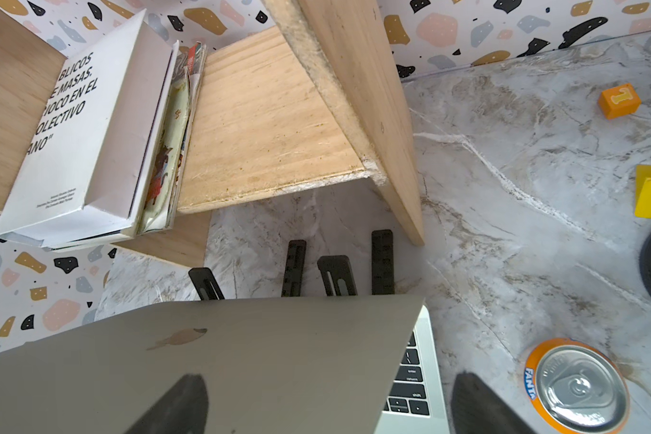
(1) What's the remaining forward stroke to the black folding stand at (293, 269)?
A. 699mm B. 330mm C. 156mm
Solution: B
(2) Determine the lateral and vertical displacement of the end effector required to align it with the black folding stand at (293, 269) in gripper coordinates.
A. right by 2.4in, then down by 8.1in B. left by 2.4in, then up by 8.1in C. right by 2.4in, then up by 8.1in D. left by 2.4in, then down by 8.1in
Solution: D
